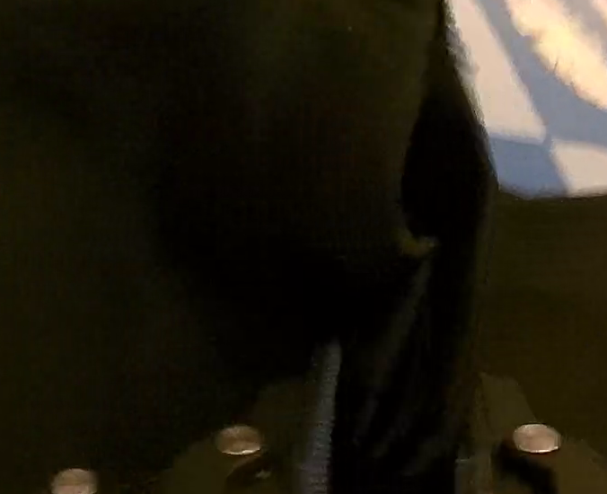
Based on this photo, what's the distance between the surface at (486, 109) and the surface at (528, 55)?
10.5 cm
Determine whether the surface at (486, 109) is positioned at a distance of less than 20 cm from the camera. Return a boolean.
False
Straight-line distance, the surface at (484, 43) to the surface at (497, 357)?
26.0 cm
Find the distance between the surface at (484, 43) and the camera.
36.6 cm
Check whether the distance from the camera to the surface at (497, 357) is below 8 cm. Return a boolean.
False
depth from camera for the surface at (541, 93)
36.7 cm
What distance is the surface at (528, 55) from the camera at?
38.8 cm
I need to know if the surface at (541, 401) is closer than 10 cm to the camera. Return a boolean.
False
